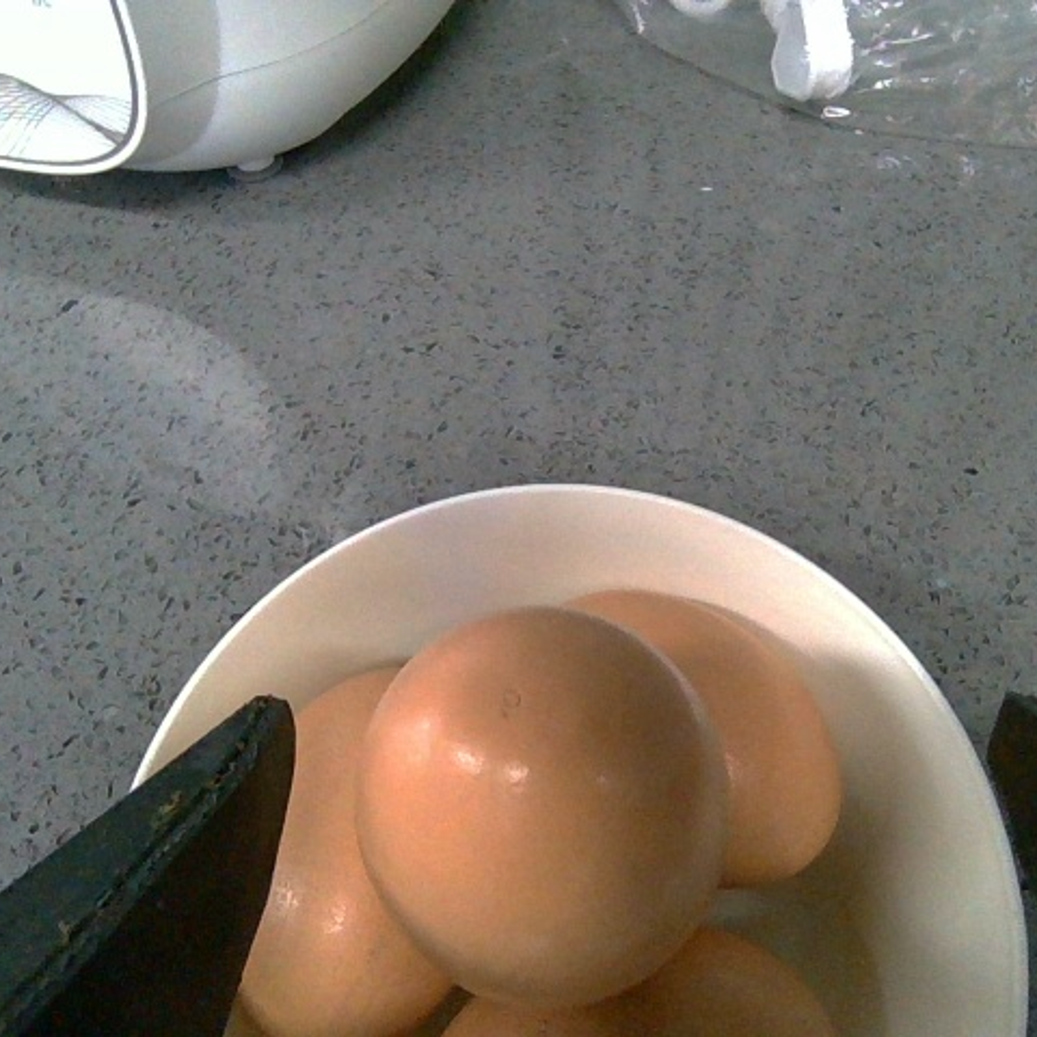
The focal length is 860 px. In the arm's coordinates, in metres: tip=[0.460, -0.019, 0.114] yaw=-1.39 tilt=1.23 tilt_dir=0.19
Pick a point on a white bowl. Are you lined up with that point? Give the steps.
White bowl: pixel (901, 927)
Going straight down, the gripper lands at: (622, 722)
Error right in the picture ≈ 0.039 m
Error up in the picture ≈ -0.013 m
Picture right, in the arm's axes = (cos(yaw), sin(yaw)) = (cos(-1.39), sin(-1.39)) = (0.180, -0.984)
Picture up, in the arm's axes = (-sin(yaw), cos(yaw)) = (0.984, 0.180)
Move = error right * picture right + error up * picture up = 0.039 * (0.180, -0.984) + (-0.013) * (0.984, 0.180) = (-0.006, -0.041) m
Goal = tip + move = (0.460, -0.019) + (-0.006, -0.041) = (0.454, -0.060) m
Length of the move = sqrt((-0.006)^2 + (-0.041)^2) = 0.041 m
Lined up (within 0.02 m)? 0.041 >= 0.02, so no
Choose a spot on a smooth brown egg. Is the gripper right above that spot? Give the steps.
Smooth brown egg: pixel (541, 798)
Going straight down, the gripper lands at: (622, 722)
Error right in the picture ≈ -0.009 m
Error up in the picture ≈ -0.014 m
Picture right, in the arm's axes = (cos(yaw), sin(yaw)) = (cos(-1.39), sin(-1.39)) = (0.180, -0.984)
Picture up, in the arm's axes = (-sin(yaw), cos(yaw)) = (0.984, 0.180)
Move = error right * picture right + error up * picture up = -0.009 * (0.180, -0.984) + (-0.014) * (0.984, 0.180) = (-0.015, 0.006) m
Goal = tip + move = (0.460, -0.019) + (-0.015, 0.006) = (0.445, -0.013) m
Length of the move = sqrt((-0.015)^2 + 0.006^2) = 0.016 m
Lined up (within 0.02 m)? 0.016 < 0.02, so yes
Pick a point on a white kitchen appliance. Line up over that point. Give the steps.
White kitchen appliance: pixel (18, 85)
Going straight down, the gripper lands at: (622, 722)
Error right in the picture ≈ -0.152 m
Error up in the picture ≈ 0.189 m
Picture right, in the arm's axes = (cos(yaw), sin(yaw)) = (cos(-1.39), sin(-1.39)) = (0.180, -0.984)
Picture up, in the arm's axes = (-sin(yaw), cos(yaw)) = (0.984, 0.180)
Move = error right * picture right + error up * picture up = -0.152 * (0.180, -0.984) + 0.189 * (0.984, 0.180) = (0.159, 0.184) m
Goal = tip + move = (0.460, -0.019) + (0.159, 0.184) = (0.619, 0.165) m
Length of the move = sqrt(0.159^2 + 0.184^2) = 0.243 m
Lined up to begin with (within 0.02 m)? 0.243 >= 0.02, so no
